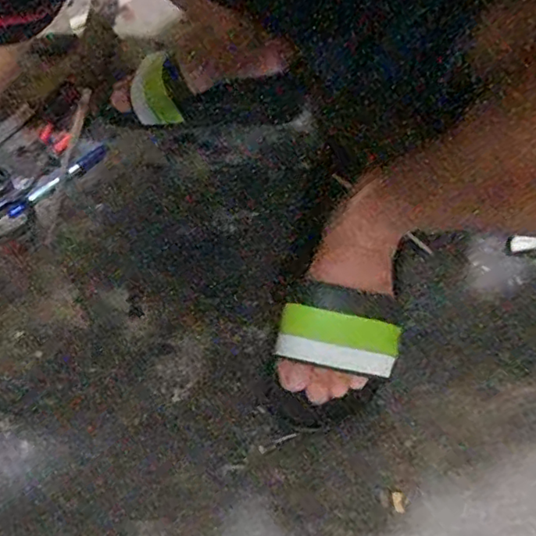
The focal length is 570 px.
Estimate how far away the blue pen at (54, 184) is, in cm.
63.7
